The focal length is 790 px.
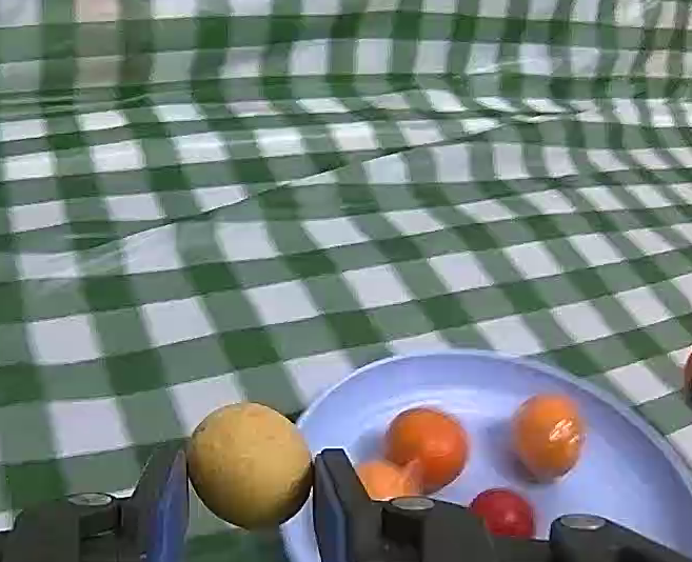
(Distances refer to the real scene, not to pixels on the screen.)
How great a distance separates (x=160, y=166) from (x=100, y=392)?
0.214m

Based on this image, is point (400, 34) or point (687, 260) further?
point (400, 34)

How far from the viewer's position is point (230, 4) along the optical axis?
597mm

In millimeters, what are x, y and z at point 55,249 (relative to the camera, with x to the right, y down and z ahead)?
(-171, -18, 439)

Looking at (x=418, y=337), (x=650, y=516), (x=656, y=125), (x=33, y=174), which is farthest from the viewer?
(x=656, y=125)

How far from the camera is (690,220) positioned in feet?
2.084

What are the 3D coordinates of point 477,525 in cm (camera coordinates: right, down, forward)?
(1.8, 3.2, 9.9)

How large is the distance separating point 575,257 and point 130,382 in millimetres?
326

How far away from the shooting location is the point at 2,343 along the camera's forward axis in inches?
14.74

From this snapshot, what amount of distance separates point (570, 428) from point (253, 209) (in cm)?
25.0

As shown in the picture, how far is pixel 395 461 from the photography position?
13.38 inches

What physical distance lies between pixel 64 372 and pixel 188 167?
0.212 m

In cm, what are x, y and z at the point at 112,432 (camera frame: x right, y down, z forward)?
(-10.9, 7.1, 35.1)

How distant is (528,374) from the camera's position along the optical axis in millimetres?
403

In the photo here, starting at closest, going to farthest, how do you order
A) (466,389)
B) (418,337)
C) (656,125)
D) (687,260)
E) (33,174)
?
(466,389) → (418,337) → (33,174) → (687,260) → (656,125)

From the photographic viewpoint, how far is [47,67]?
54.7cm

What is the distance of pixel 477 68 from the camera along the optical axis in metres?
0.745

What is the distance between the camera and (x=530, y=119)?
0.695 meters

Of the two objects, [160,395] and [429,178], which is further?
[429,178]

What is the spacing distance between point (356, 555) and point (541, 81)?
74.4 cm

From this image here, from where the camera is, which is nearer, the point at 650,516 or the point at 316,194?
the point at 650,516

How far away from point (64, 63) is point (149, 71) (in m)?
0.069

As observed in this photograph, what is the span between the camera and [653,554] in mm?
87
